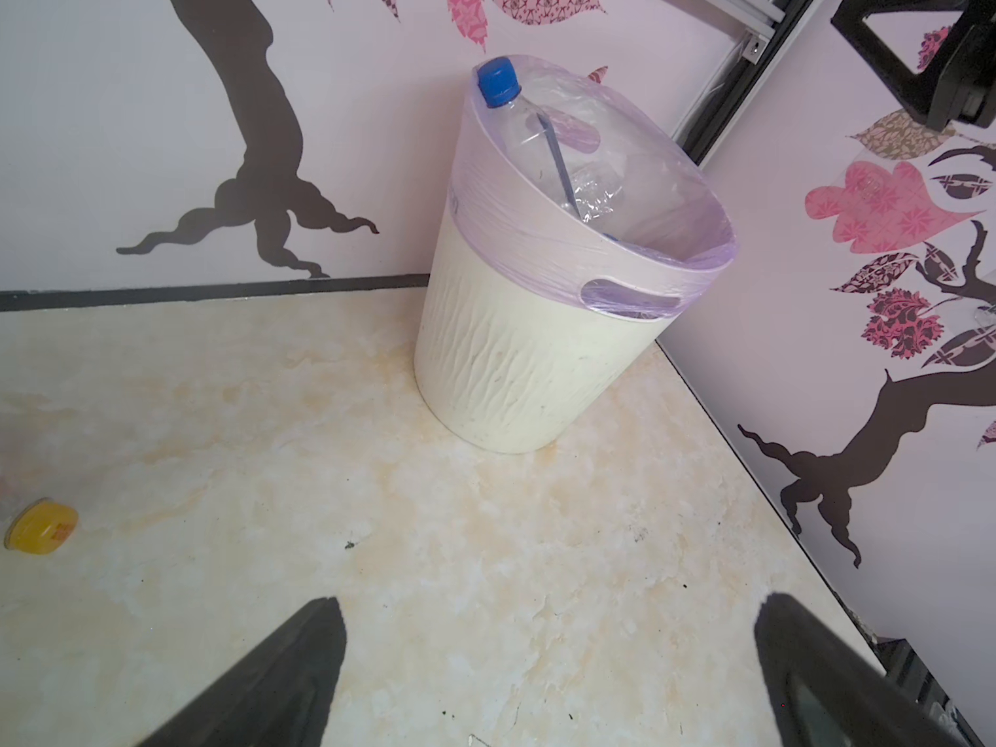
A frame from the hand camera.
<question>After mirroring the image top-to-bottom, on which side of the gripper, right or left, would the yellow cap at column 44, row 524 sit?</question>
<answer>Left.</answer>
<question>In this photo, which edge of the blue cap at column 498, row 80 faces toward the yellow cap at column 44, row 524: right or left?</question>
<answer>Left.</answer>
